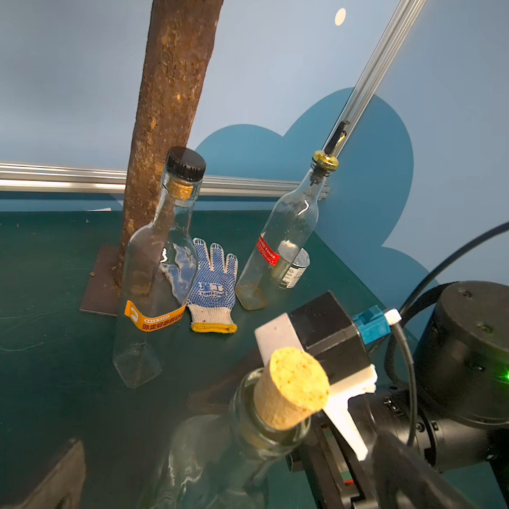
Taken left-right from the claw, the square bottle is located 0.062 m to the left.
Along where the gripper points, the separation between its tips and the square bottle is 0.154 m.
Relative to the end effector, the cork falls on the right.
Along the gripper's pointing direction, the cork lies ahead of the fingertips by 0.018 m.
